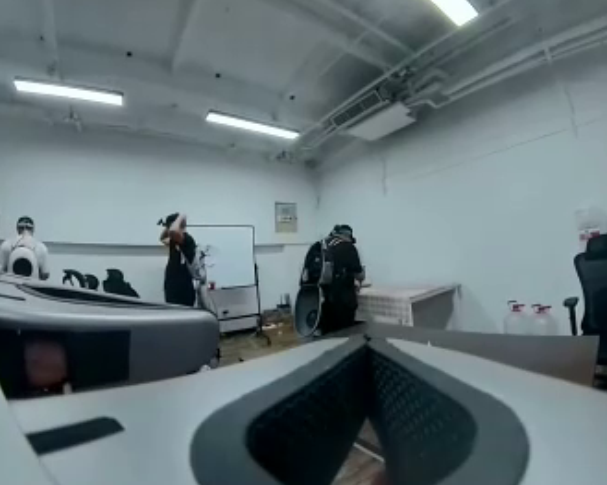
true distance the surface at (480, 141) to the surface at (273, 179) - 4.01 metres
true distance the surface at (595, 192) to the surface at (233, 260) - 4.94 metres
true distance the surface at (290, 224) to the surface at (393, 104) - 3.32 metres
